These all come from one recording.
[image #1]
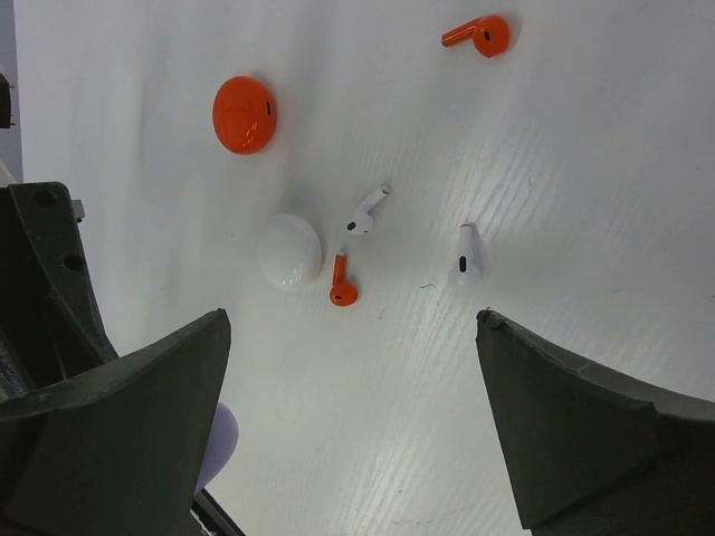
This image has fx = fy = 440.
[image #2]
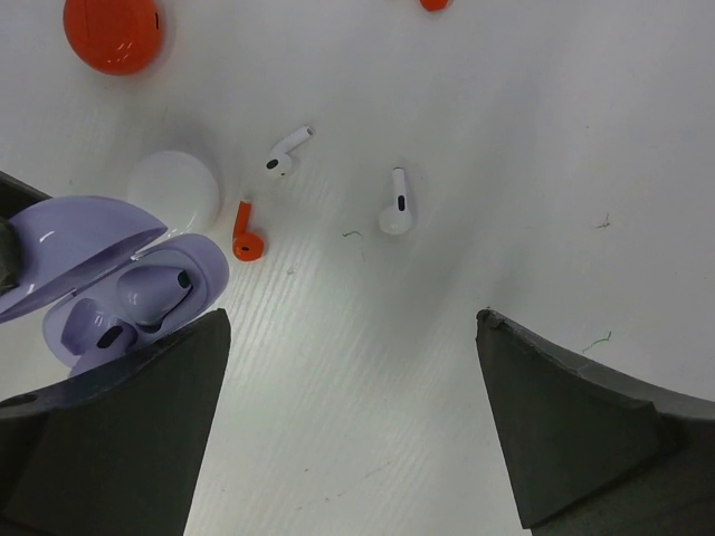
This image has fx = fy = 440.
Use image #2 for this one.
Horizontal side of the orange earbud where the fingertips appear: right
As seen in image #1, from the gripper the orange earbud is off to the right.
